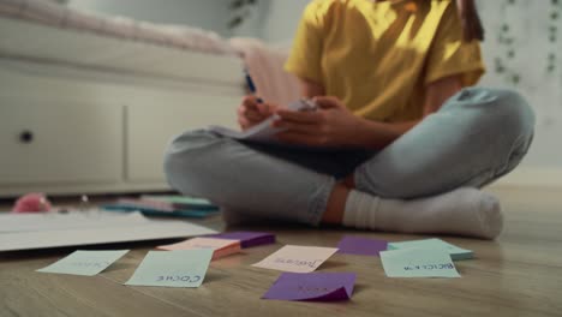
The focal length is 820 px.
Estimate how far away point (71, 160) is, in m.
1.647
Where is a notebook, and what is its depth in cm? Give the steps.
Pixel: (263, 127)
Endpoints: (211, 131), (315, 108)
Apparent size = sqrt((315 - 211)^2 + (131 - 108)^2) = 107 px
Real size ≈ 14.6 cm
Depth = focal length * real size / apparent size = 820 * 14.6 / 107 = 111.9 cm
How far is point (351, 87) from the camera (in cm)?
117.8
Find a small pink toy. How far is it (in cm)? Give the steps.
Pixel: (31, 203)
Endpoints: (13, 205), (48, 201)
Apparent size = sqrt((48 - 13)^2 + (205 - 201)^2) = 35 px
Real size ≈ 5.5 cm
Depth = focal length * real size / apparent size = 820 * 5.5 / 35 = 128.9 cm
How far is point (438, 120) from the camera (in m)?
1.061
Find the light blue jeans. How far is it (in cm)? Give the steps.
Pixel: (388, 171)
Endpoints: (172, 185), (532, 135)
Apparent size = sqrt((532 - 172)^2 + (185 - 135)^2) = 363 px
Real size ≈ 49.2 cm
Depth = focal length * real size / apparent size = 820 * 49.2 / 363 = 111.1 cm
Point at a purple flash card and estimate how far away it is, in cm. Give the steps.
Pixel: (312, 287)
Endpoints: (262, 297), (354, 283)
Apparent size = sqrt((354 - 262)^2 + (297 - 283)^2) = 93 px
Real size ≈ 8.8 cm
Depth = focal length * real size / apparent size = 820 * 8.8 / 93 = 77.6 cm
